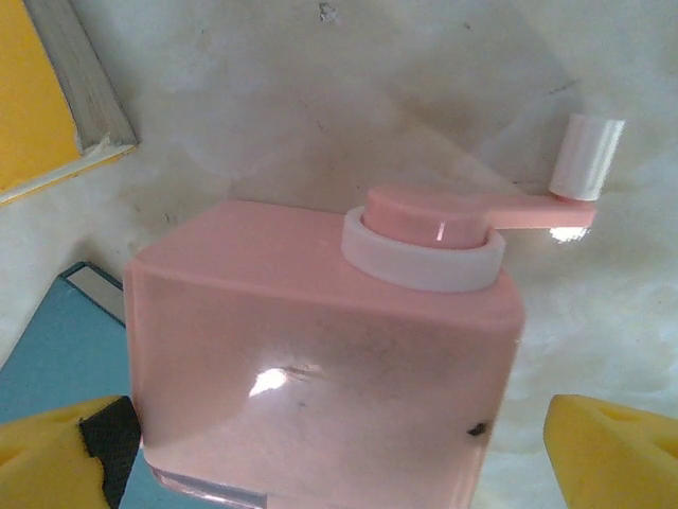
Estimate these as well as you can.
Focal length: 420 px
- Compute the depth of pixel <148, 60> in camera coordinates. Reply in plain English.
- It's 0.113 m away.
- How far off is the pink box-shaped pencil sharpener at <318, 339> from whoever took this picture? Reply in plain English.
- Roughly 0.078 m.
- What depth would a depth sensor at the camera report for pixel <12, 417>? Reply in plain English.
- 0.155 m.
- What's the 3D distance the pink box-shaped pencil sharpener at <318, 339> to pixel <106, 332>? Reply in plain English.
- Around 0.092 m, point to point.
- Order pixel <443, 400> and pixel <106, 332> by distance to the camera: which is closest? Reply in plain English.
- Pixel <443, 400>, it seems.
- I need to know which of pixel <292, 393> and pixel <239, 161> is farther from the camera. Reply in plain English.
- Pixel <239, 161> is deeper.
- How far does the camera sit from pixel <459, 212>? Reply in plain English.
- About 0.084 m from the camera.
